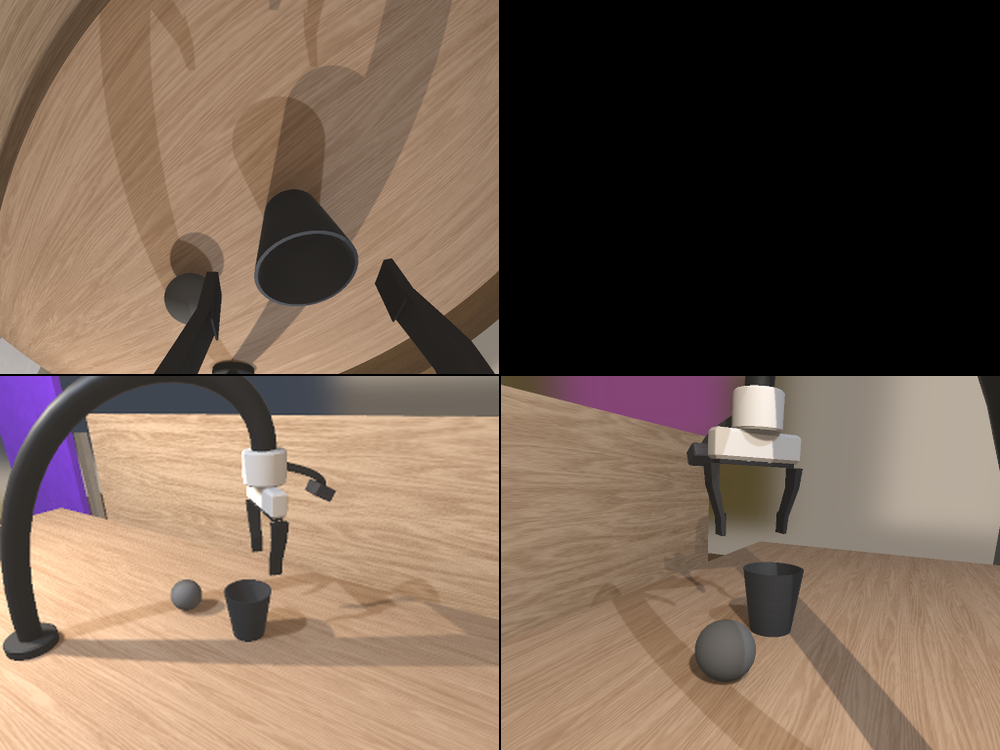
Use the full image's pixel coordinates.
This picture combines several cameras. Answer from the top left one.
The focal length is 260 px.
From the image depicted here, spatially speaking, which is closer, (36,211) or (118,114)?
(118,114)

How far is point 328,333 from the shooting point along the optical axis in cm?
39.4

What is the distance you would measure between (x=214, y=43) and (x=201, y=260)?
0.810 feet

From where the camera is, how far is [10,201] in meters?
0.276

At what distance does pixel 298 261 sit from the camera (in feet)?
0.848

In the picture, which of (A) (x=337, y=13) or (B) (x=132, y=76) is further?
(B) (x=132, y=76)

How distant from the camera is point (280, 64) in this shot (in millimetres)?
214

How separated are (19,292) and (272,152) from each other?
611mm

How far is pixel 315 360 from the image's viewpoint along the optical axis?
44.4 cm

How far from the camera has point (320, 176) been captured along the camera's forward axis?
26.2cm

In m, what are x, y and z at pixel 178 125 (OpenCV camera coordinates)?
(-0.069, -0.060, 0.237)

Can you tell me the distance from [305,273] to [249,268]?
0.306 ft

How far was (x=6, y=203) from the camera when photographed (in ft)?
0.908

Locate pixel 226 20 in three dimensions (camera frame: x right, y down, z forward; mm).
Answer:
(-20, -147, 195)

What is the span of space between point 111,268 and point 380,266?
38.3 cm

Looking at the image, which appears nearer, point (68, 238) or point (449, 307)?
point (68, 238)

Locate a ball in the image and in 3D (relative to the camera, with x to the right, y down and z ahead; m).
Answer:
(183,296), at (-0.075, 0.124, 0.268)

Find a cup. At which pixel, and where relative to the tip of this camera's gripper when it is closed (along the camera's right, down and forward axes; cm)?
(302, 257), offset (2.5, 2.0, 12.1)

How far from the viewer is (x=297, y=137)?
0.244 metres
